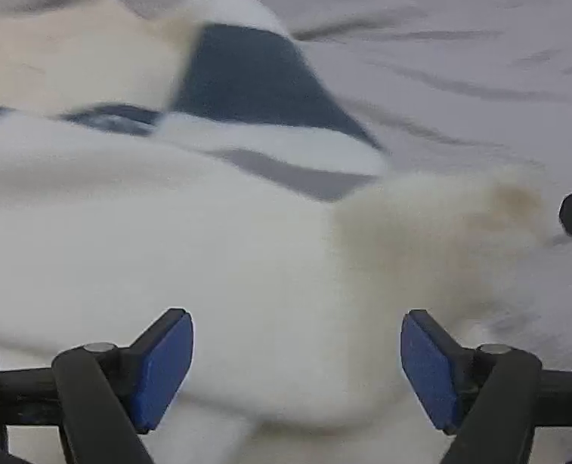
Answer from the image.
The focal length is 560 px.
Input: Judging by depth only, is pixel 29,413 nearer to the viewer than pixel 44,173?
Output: yep
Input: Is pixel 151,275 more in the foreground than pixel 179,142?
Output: yep
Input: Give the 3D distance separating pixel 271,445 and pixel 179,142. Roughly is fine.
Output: approximately 20 centimeters
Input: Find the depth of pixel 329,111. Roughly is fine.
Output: approximately 38 centimeters
